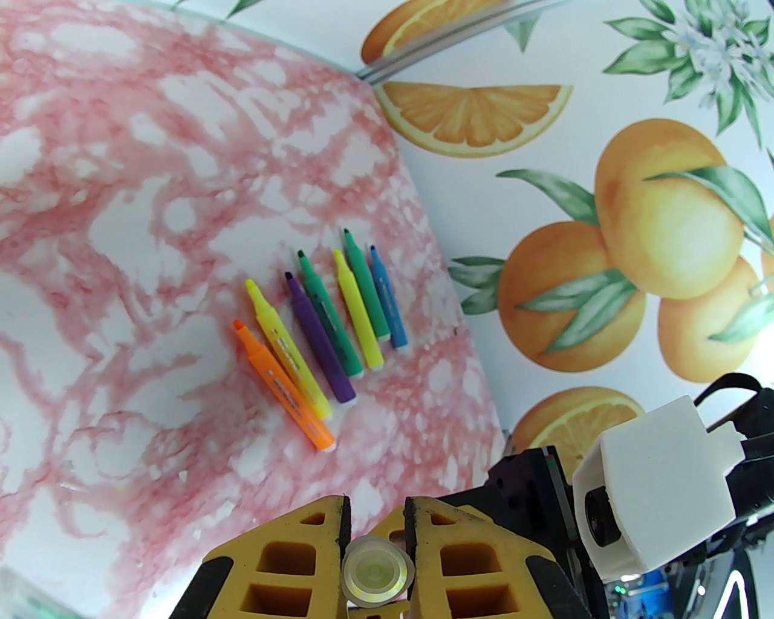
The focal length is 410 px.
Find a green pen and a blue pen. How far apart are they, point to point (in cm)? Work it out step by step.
Green pen: at (312, 285), depth ~ 34.3 cm
Blue pen: at (383, 282), depth ~ 44.2 cm
Gap across the image ~ 6.1 cm
Depth gap = 44.2 - 34.3 = 9.9 cm
Straight-line distance = sqrt(gap across the image**2 + depth gap**2) = sqrt(6.1**2 + 9.9**2) = 11.6 cm
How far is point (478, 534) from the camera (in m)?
0.070
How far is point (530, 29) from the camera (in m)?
0.528
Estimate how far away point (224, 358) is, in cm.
25.5
